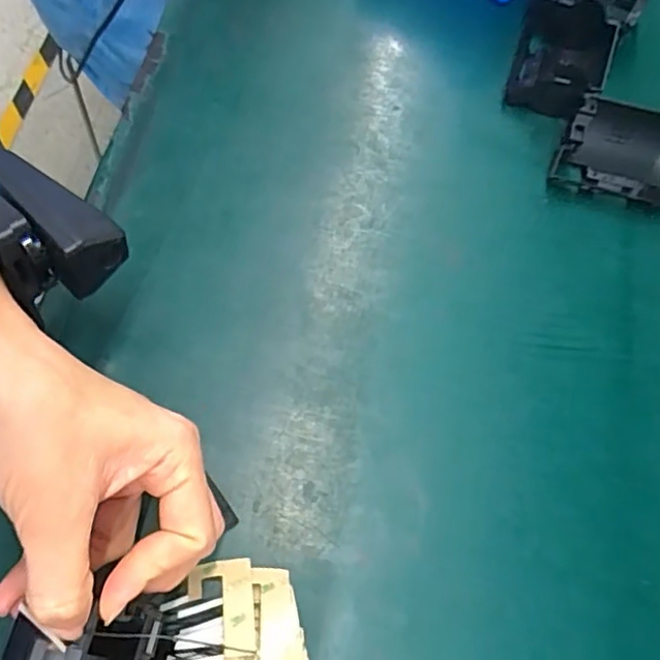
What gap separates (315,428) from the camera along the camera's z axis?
0.309 m

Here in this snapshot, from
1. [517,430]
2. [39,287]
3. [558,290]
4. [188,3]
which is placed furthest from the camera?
[188,3]

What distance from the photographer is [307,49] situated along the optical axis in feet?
1.361

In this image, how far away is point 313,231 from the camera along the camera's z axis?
13.92 inches

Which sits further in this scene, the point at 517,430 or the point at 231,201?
the point at 231,201

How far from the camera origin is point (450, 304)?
0.340 metres

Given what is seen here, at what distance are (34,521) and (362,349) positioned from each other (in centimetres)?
18.6

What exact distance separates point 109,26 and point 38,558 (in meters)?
0.577

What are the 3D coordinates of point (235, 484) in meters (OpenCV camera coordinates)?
(-0.047, 0.076, 0.293)

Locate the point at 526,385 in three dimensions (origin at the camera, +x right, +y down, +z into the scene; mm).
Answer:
(103, 29, 329)

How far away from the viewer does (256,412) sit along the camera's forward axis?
0.309m

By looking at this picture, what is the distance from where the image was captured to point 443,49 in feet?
1.383

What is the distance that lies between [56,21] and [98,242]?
1.704 feet

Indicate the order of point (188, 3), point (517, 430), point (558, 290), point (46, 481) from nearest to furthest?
1. point (46, 481)
2. point (517, 430)
3. point (558, 290)
4. point (188, 3)

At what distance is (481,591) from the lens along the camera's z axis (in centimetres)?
28.8

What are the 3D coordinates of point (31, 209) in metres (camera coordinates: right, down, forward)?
(-0.122, -0.049, 0.235)

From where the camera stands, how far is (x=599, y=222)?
1.227 ft

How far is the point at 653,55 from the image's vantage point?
42.6 cm

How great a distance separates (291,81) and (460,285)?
0.182 metres

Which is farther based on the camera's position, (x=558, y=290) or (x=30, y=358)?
(x=558, y=290)

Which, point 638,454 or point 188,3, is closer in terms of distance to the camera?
point 638,454

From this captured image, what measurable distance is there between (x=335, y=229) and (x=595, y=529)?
0.206 m

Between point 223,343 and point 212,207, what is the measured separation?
89 millimetres
